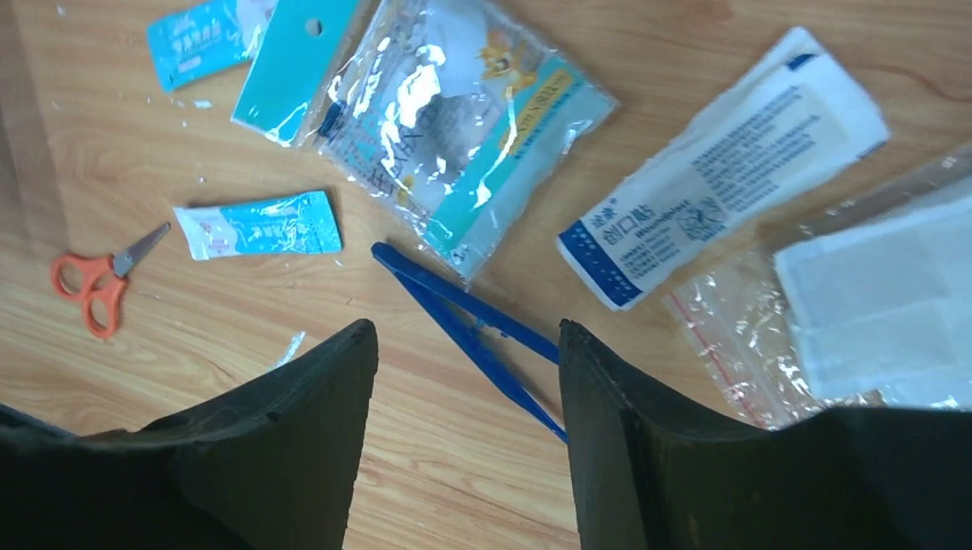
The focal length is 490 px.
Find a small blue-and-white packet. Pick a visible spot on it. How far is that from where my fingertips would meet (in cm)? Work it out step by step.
Where the fingertips would meet: pixel (461, 331), depth ~ 14.9 cm
Small blue-and-white packet: pixel (277, 226), depth ~ 18.8 cm
Forward = object depth - fingertip depth = 18.8 - 14.9 = 3.9 cm
Right of the fingertips ~ -7.2 cm
Down from the fingertips ~ -3.6 cm
Straight-line distance = sqrt(forward**2 + right**2 + down**2) = sqrt(3.9**2 + (-7.2)**2 + (-3.6)**2) = 8.9 cm
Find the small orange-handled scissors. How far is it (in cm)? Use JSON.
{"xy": [102, 269], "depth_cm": 23.4}
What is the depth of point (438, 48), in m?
0.138
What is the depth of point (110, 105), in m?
0.200
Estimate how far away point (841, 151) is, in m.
0.120
